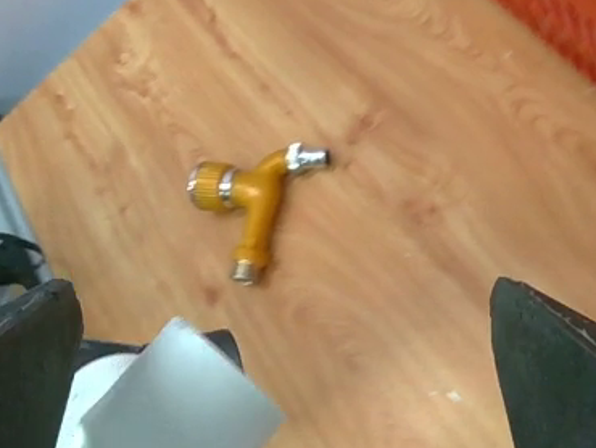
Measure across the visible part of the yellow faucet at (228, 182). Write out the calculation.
Actual size ≈ 7.1 cm
Endpoints: (200, 165), (278, 213)
Size in the image = √((278 − 200)² + (213 − 165)²) = 92 px
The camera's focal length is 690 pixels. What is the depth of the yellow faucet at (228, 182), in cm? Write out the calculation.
Depth = focal length × actual size / size in the image = 690 × 7.1 / 92 = 53.2 cm
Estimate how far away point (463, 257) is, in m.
0.450
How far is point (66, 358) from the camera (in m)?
0.141
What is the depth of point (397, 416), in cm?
43.0
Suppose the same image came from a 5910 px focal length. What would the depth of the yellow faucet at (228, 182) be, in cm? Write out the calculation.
Depth = focal length × actual size / size in the image = 5910 × 7.1 / 92 = 456.1 cm
